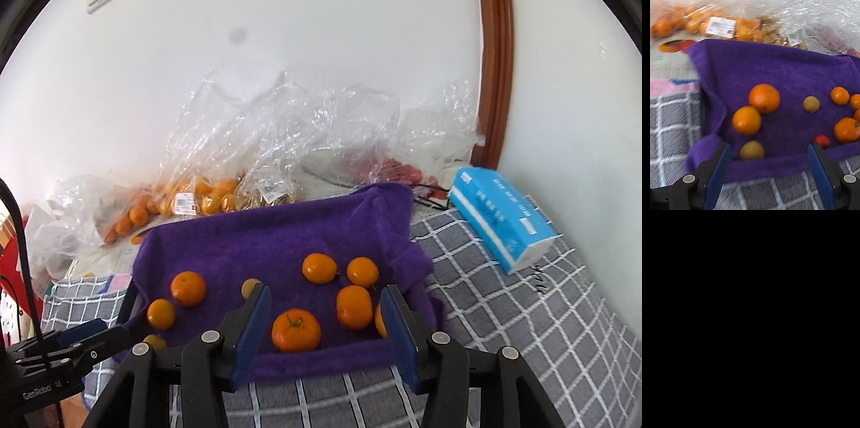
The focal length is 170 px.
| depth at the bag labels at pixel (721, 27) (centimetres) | 30.6 |
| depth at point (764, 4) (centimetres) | 31.8 |
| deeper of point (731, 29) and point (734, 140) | point (731, 29) |
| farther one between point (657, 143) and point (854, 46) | point (854, 46) |
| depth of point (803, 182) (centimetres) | 18.9 |
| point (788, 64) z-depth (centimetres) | 31.6 |
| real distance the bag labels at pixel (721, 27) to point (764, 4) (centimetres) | 10.8 |
